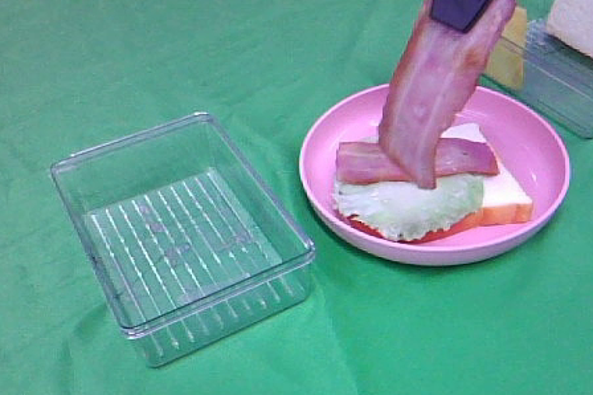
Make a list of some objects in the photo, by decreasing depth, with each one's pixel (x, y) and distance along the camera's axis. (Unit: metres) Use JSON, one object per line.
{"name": "yellow cheese block", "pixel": [506, 62], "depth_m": 0.606}
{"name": "pink plate", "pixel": [524, 142], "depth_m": 0.546}
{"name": "clear plastic tray", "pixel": [187, 247], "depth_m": 0.502}
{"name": "bread slice", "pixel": [503, 200], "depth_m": 0.492}
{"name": "lettuce leaf", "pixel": [403, 211], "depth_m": 0.483}

